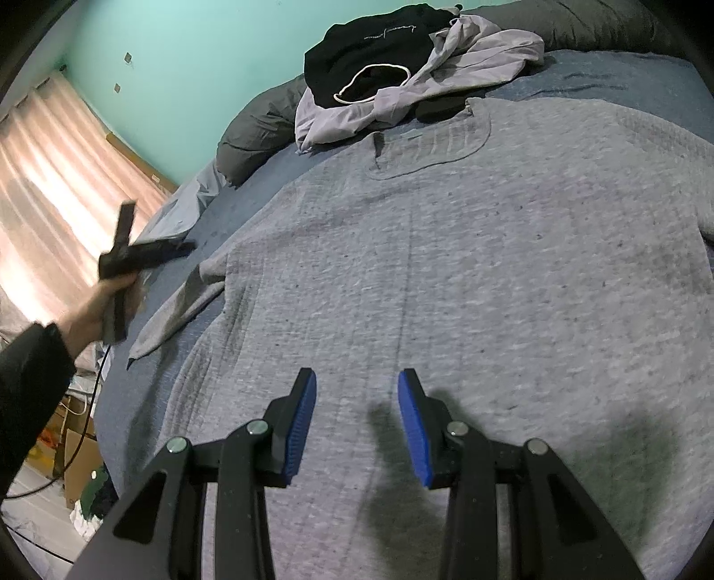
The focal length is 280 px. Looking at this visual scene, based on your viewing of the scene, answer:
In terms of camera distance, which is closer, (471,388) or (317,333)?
(471,388)

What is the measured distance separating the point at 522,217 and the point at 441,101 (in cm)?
33.1

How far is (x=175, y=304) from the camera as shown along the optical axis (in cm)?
43.3

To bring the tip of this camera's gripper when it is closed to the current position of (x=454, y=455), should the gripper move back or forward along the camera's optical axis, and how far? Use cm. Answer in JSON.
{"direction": "back", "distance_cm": 5.9}

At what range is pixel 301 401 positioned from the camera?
96mm

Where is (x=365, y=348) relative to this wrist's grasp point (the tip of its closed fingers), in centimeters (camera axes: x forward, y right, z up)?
(4.3, 0.5, 1.0)

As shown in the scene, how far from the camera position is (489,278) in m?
0.147

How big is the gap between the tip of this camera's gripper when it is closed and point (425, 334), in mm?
51

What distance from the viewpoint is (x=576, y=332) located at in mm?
101

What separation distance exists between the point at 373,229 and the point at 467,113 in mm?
225

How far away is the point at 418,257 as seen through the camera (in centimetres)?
18.9

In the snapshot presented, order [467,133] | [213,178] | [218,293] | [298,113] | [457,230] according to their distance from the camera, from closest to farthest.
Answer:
1. [457,230]
2. [467,133]
3. [218,293]
4. [298,113]
5. [213,178]

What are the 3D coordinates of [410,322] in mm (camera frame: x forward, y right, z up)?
(165, 33, -9)

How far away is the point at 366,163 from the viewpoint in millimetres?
329

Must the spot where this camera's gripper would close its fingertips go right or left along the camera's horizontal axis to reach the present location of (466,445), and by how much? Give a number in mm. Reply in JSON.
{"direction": "right", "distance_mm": 32}

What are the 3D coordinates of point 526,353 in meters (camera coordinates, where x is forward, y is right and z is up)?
(0.114, 0.083, -0.023)

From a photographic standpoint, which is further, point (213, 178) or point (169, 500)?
point (213, 178)

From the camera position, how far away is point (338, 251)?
0.813 feet

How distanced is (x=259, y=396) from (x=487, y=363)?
16.7 centimetres

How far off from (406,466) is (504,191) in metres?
0.194

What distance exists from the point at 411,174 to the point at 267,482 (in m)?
0.282

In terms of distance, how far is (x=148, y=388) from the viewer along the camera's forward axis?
0.356m

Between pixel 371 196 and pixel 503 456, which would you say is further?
pixel 371 196

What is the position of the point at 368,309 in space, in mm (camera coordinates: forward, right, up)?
(189, 9, -2)

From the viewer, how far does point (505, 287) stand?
5.44 inches

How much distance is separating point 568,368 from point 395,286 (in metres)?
0.123

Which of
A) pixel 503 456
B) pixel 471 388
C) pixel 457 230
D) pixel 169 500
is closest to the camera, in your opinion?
pixel 169 500
